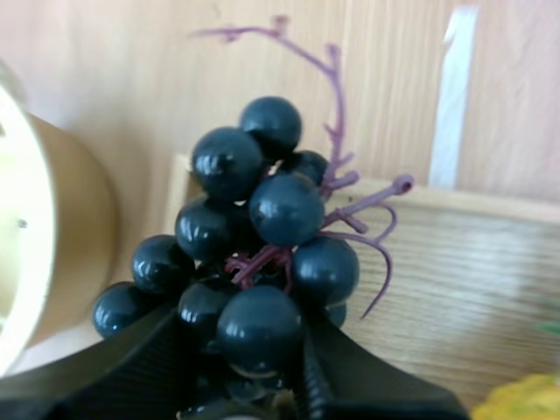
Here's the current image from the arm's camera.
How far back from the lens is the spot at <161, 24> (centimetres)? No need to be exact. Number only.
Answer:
20
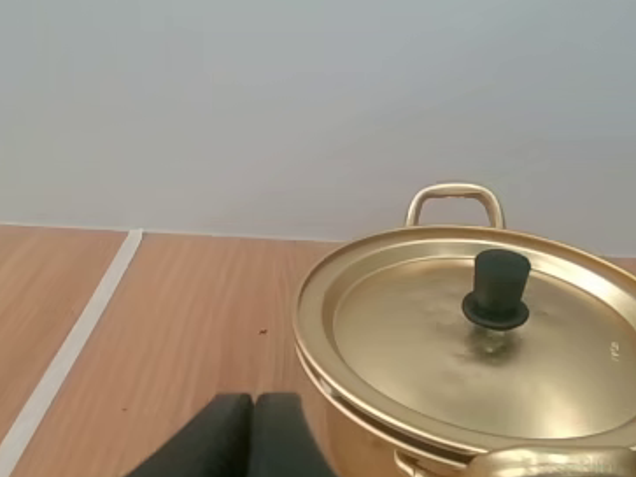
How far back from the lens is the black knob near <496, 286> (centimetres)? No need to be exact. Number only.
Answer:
28
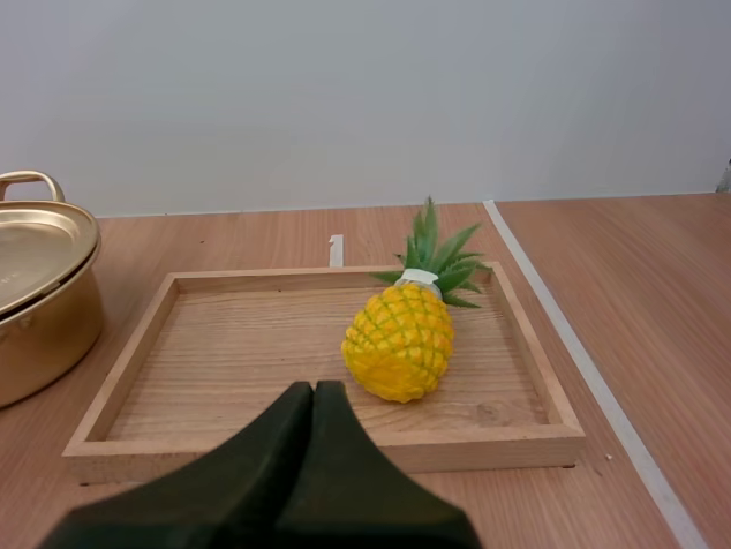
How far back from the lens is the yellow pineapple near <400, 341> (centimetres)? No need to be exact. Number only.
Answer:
23
